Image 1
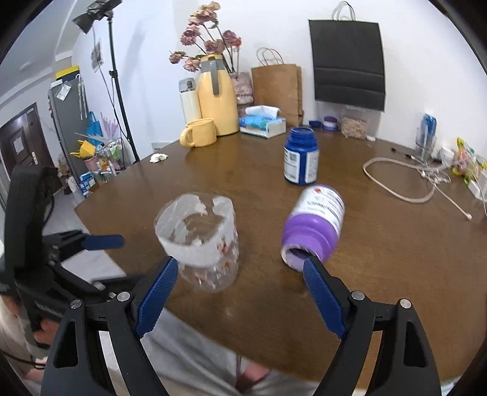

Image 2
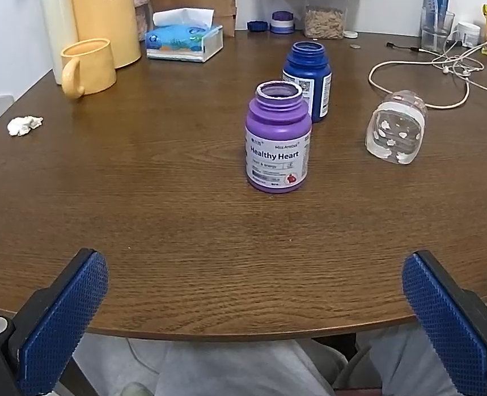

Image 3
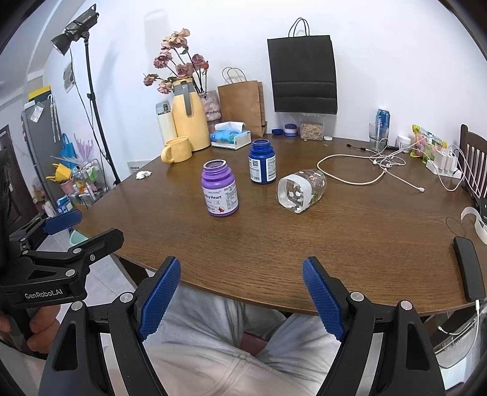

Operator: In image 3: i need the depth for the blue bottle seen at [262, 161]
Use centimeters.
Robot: 42.6
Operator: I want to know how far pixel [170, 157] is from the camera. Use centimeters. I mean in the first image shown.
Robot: 54.0
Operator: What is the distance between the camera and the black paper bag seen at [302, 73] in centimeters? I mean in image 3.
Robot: 58.5
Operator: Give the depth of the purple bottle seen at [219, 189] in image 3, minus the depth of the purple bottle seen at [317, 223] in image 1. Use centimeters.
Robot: 16.5
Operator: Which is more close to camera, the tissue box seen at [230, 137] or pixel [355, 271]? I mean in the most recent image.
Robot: pixel [355, 271]
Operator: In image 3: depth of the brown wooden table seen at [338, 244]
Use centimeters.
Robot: 27.6
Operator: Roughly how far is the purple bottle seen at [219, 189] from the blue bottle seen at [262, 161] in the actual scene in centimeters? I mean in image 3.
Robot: 13.9
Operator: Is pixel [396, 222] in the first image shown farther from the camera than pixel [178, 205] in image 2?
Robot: No.
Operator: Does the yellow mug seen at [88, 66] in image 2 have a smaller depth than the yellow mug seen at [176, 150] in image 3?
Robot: Yes.
